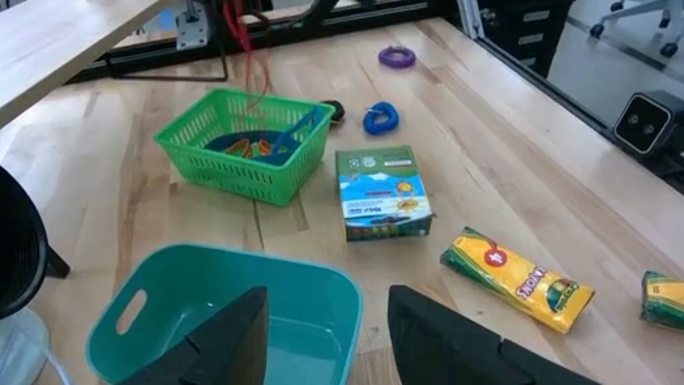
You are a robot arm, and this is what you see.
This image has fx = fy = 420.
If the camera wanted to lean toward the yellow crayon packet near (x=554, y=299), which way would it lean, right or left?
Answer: right
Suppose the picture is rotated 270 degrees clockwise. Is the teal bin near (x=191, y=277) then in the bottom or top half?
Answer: bottom
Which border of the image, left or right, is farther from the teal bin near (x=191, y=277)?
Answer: right
